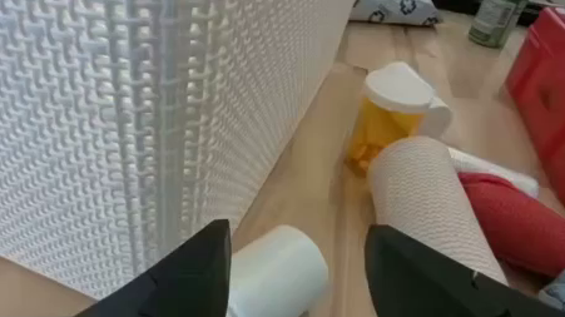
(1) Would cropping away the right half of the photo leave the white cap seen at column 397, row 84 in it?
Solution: no
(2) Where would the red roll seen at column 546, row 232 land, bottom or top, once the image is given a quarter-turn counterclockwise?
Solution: top
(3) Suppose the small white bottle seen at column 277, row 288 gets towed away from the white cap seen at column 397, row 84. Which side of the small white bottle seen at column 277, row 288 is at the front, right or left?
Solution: left
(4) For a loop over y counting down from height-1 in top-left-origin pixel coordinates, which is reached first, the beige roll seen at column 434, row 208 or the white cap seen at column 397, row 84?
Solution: the beige roll
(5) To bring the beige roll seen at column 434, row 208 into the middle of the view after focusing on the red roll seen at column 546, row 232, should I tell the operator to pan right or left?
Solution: left
